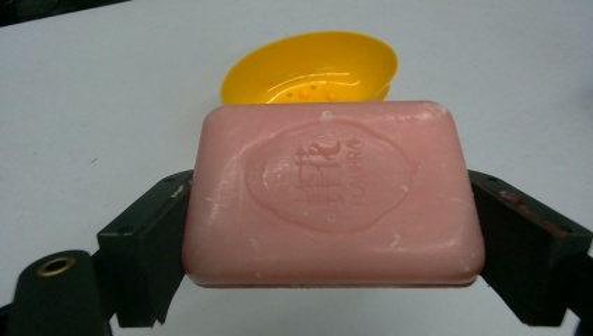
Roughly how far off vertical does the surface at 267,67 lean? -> around 20°
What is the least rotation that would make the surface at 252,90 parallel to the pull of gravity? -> around 27°
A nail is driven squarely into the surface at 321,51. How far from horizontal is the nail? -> around 22°
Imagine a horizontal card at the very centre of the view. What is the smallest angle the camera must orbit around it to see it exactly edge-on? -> around 60°
